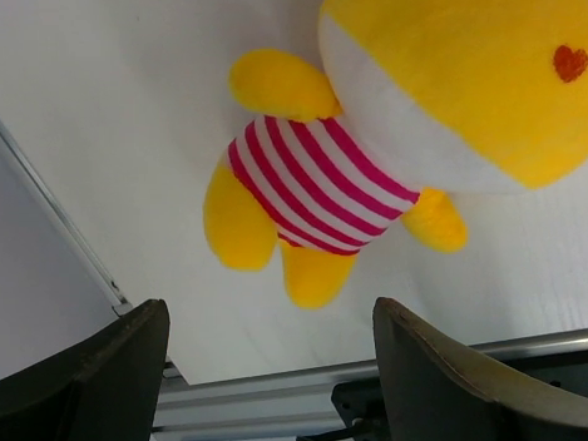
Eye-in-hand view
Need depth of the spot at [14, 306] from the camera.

Estimated at 370 millimeters.

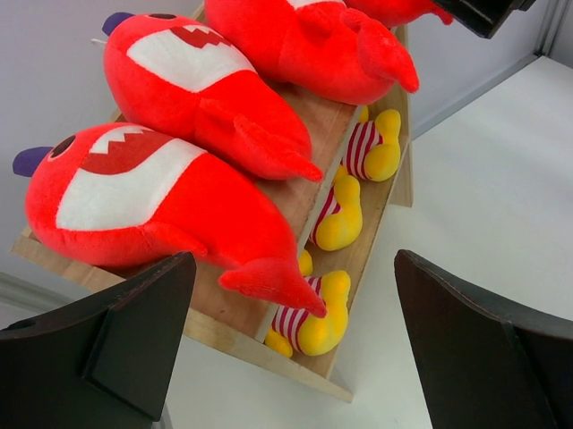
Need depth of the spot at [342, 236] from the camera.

Estimated at 433 millimeters.

